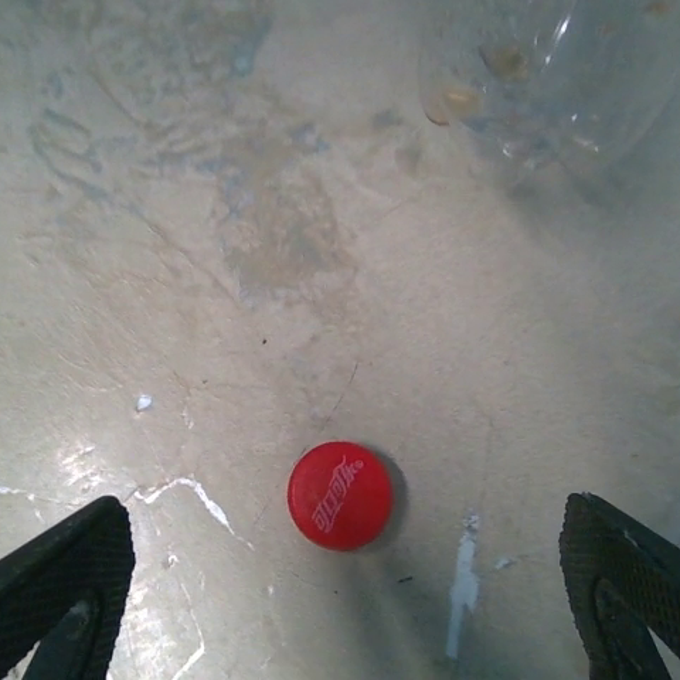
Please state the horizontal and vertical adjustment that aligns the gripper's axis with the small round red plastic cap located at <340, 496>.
left by 2 mm / down by 37 mm
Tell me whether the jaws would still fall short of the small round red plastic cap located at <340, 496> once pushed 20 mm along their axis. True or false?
true
